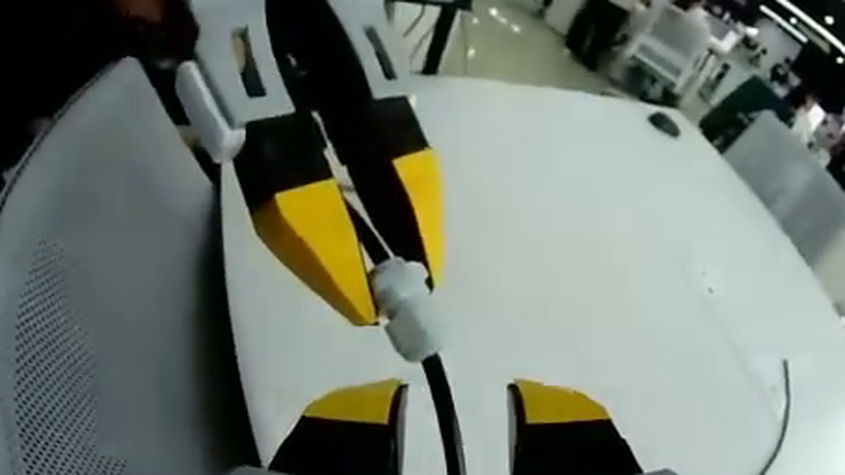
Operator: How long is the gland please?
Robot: roughly 34 mm
